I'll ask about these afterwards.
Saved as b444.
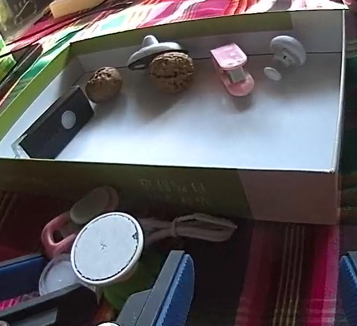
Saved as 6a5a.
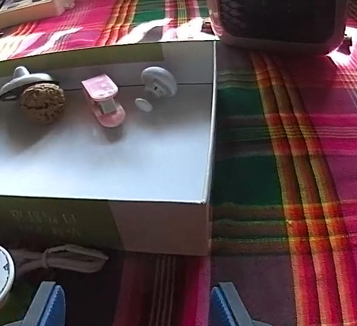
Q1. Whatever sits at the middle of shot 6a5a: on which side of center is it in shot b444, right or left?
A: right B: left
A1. A: right

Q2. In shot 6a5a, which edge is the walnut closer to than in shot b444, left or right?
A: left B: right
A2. A: left

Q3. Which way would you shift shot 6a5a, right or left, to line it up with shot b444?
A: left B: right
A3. B: right

